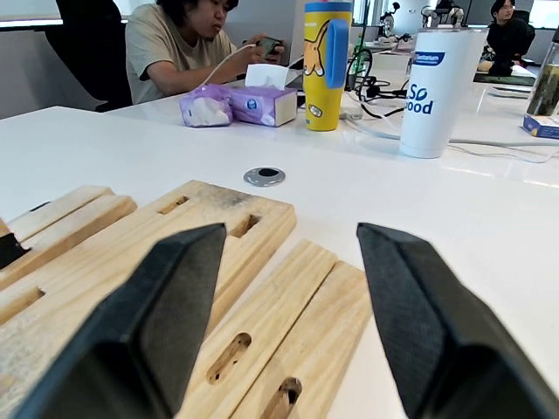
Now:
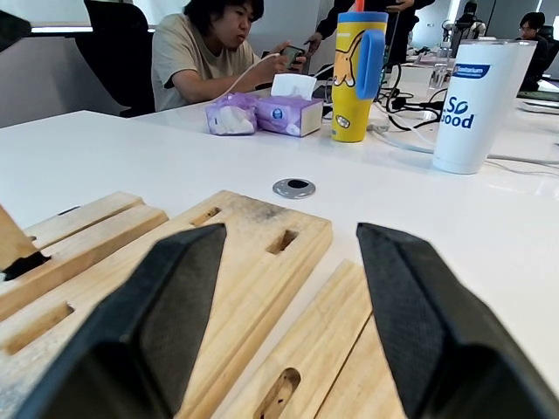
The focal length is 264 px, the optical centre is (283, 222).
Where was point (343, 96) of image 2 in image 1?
[314, 85]
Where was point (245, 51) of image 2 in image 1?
[222, 41]
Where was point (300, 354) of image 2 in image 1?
[252, 321]
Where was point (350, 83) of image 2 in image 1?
[320, 72]
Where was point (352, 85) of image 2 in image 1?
[321, 75]
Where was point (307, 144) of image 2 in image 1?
[282, 134]
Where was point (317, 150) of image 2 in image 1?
[292, 139]
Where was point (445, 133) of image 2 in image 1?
[408, 119]
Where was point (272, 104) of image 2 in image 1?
[246, 95]
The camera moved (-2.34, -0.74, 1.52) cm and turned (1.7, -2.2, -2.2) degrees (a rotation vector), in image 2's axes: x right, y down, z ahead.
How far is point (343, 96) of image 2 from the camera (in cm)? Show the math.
Match in image 1: (314, 85)
Lens distortion: small
With the camera's turn undone = (314, 85) rotated by (-1.7, 2.2, 2.2) degrees = (329, 96)
Parallax in x = 329 - 343 = -14 px
Pixels from centre = 329 - 283 = 46 px
Depth = (focal length * move right - pixels from centre * move ahead) / parallax = (264 * (-2.34) - 46 * 1.52) / (-14) = (-617.76 - 69.92) / (-14) = -687.68 / (-14) = 49.1 cm
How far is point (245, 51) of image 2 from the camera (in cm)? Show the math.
Match in image 1: (222, 41)
Lens distortion: small
With the camera's turn undone = (222, 41) rotated by (-1.7, 2.2, 2.2) degrees = (240, 52)
Parallax in x = 240 - 245 = -5 px, too small to triangulate
Estimated depth ~ 116.1 cm
